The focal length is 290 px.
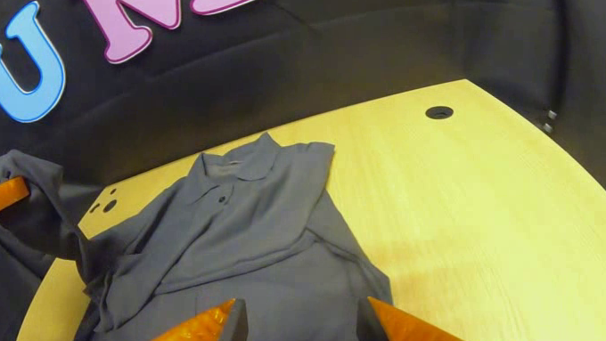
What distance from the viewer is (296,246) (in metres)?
0.338

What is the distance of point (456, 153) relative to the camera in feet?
1.282

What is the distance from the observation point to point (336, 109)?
0.635 metres

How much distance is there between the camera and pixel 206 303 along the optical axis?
305 mm

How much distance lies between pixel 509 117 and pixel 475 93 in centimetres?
13.2

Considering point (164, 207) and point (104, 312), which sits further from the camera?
point (164, 207)

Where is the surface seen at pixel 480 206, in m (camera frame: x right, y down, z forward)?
(0.214, 0.046, 0.294)

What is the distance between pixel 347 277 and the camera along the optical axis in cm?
28.2

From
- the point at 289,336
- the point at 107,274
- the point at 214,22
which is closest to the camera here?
the point at 289,336

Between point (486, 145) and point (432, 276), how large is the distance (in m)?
0.262

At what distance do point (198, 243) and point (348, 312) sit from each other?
0.782ft

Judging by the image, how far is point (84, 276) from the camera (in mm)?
361

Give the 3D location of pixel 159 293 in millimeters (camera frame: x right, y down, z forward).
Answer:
(-206, 198, 336)

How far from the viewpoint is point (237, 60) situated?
50.8 cm

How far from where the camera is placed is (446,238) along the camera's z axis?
0.279 meters

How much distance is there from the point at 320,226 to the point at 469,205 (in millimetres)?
187

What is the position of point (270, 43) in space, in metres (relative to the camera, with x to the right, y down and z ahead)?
(-0.060, -0.273, 0.489)

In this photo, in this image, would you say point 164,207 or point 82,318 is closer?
point 82,318

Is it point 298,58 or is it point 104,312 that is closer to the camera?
point 104,312

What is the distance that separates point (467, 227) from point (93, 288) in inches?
22.13

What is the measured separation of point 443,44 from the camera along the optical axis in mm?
507

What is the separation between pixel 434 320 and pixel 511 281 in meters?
0.088

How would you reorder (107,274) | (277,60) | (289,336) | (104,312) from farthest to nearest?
(277,60)
(107,274)
(104,312)
(289,336)
